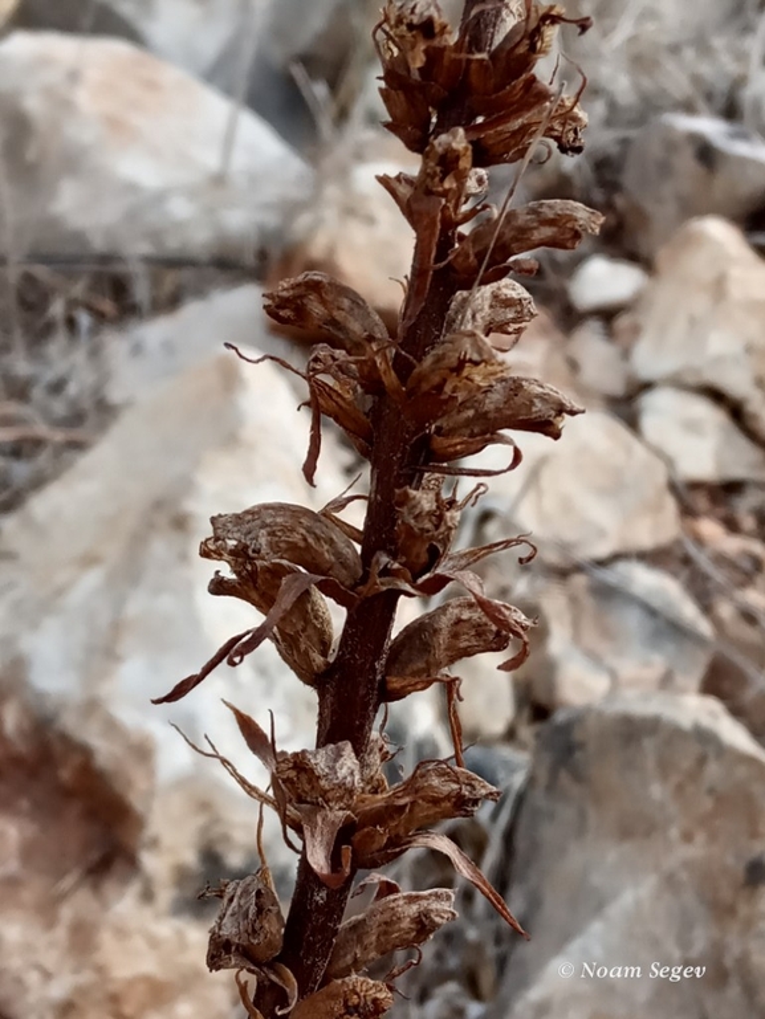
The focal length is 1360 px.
The actual distance between the gray stone at 584,493 and the dried plant stem at 369,615 is close to 32.6 centimeters.
The width across the gray stone at 584,493 works out to 5.2 centimeters.
Between the gray stone at 584,493 and the dried plant stem at 369,615, the one lying at greater depth is the gray stone.
